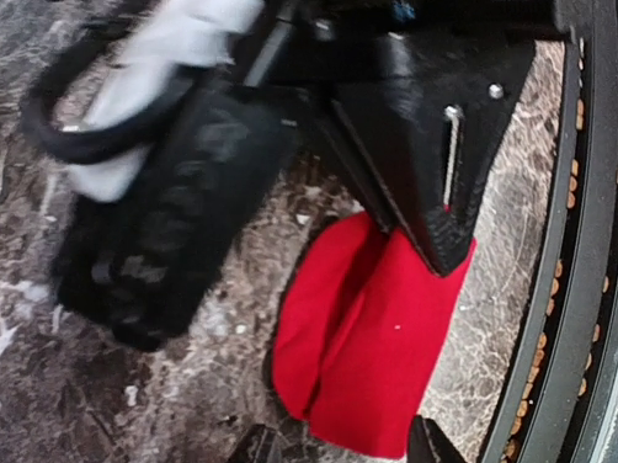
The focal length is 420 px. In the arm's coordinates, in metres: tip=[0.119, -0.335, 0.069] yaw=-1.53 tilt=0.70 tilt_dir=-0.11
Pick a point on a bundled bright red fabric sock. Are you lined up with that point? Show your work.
Bundled bright red fabric sock: at (365, 318)
Going straight down, the gripper lands at: (328, 409)
Error right in the image ≈ 0.011 m
Error up in the image ≈ 0.030 m
Image right, in the arm's axes = (cos(yaw), sin(yaw)) = (cos(-1.53), sin(-1.53)) = (0.041, -0.999)
Image up, in the arm's axes = (-sin(yaw), cos(yaw)) = (0.999, 0.041)
Move = error right × image right + error up × image up = 0.011 × (0.041, -0.999) + 0.030 × (0.999, 0.041) = (0.030, -0.010) m
Goal = tip + move = (0.119, -0.335) + (0.030, -0.010) = (0.149, -0.345) m
Length of the move = √(0.030² + (-0.010)²) = 0.032 m
Lined up (within 0.02 m)? 0.032 ≥ 0.02, so no
